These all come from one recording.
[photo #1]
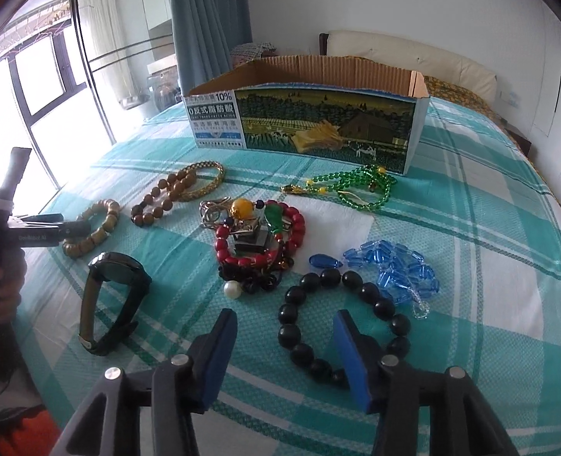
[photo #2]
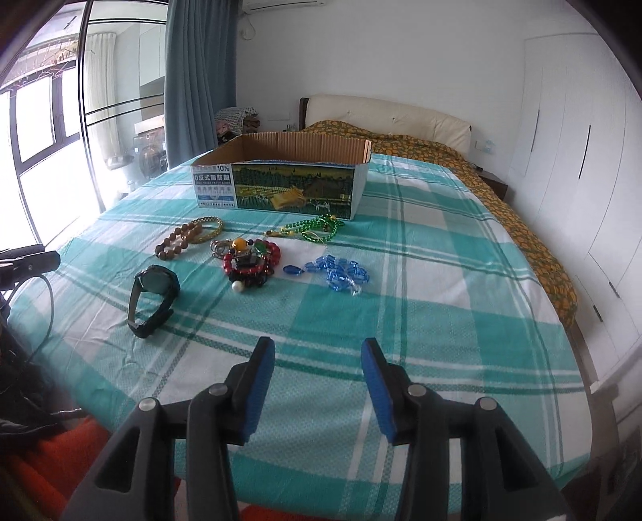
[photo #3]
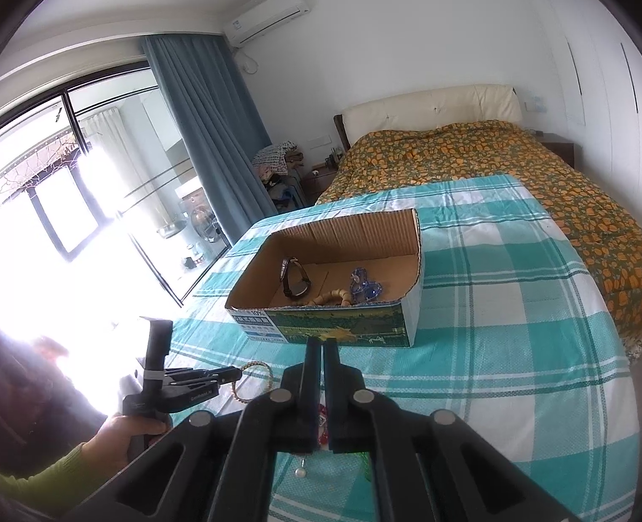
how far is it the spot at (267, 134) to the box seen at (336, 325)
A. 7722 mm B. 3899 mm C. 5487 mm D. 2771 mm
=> D
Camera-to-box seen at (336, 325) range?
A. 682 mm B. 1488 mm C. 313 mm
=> C
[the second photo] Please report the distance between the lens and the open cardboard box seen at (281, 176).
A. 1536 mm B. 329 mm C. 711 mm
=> B
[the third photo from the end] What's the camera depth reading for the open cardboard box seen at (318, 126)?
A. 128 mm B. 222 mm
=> B
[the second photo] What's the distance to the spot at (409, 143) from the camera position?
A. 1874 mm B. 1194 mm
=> A
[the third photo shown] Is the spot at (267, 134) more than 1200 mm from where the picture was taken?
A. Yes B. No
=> A
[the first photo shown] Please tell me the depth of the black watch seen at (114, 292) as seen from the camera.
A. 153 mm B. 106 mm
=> A
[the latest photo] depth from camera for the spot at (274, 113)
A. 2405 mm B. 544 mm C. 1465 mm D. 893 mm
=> A
